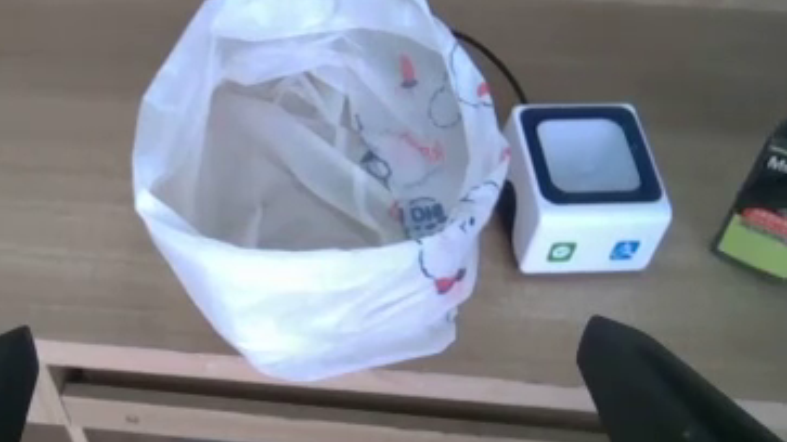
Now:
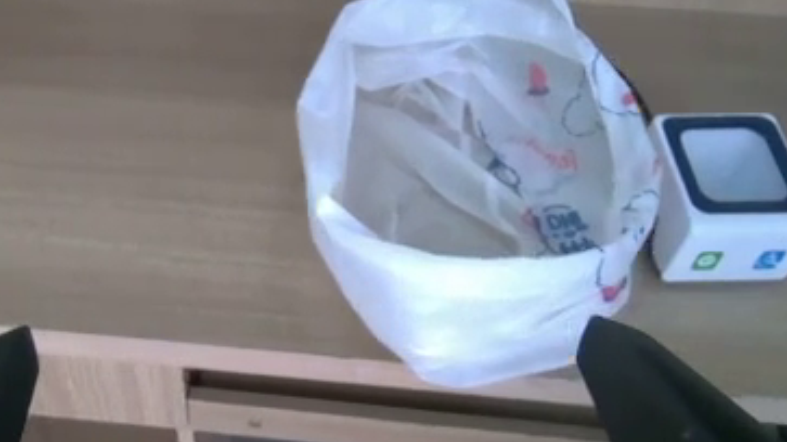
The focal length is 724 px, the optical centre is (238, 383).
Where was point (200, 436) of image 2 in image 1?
[92, 433]
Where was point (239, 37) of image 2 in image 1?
[132, 34]
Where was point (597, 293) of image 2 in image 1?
[429, 285]
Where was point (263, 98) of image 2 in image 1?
hidden
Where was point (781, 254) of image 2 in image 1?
[635, 244]
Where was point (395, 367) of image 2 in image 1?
[239, 361]
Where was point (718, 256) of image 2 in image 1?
[572, 247]
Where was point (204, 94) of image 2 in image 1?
[89, 91]
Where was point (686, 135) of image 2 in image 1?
[542, 126]
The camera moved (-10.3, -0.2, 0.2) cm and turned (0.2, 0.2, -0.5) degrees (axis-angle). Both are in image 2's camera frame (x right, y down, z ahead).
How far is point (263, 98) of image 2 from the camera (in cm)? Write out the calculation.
In image 1: hidden, so can't triangulate
Estimated depth ≈ 63.3 cm
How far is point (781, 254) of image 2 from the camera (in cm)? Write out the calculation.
In image 1: (635, 244)
Lens distortion: small
Without the rotation = (635, 244) rotated by (-0.2, -0.2, 0.5) degrees = (633, 250)
Parallax in x = 633 − 781 = -148 px
Pixels from centre = 633 − 238 = 395 px
Depth = (focal length × move right − pixels from centre × move ahead) / parallax = (724 × (-10.3) − 395 × 0.2) / (-148) = (-7457.2 − 79) / (-148) = -7536.2 / (-148) = 50.9 cm
